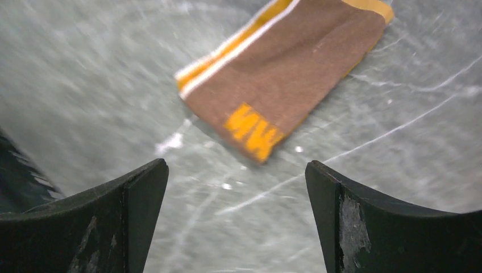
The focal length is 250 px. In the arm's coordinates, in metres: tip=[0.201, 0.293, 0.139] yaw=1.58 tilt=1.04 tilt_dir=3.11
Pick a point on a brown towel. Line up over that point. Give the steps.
Brown towel: pixel (255, 86)
Spot straight below the gripper: (233, 171)
Gap right in the picture ≈ 0.024 m
Gap up in the picture ≈ 0.093 m
Picture right, in the arm's axes = (cos(yaw), sin(yaw)) = (cos(1.58), sin(1.58)) = (-0.009, 1.000)
Picture up, in the arm's axes = (-sin(yaw), cos(yaw)) = (-1.000, -0.009)
Move = gap right * picture right + gap up * picture up = 0.024 * (-0.009, 1.000) + 0.093 * (-1.000, -0.009) = (-0.093, 0.023) m
Goal = tip + move = (0.201, 0.293) + (-0.093, 0.023) = (0.108, 0.316) m
Distance to move = sqrt((-0.093)^2 + 0.023^2) = 0.096 m
Lined up to begin with (within 0.02 m)? 0.096 >= 0.02, so no
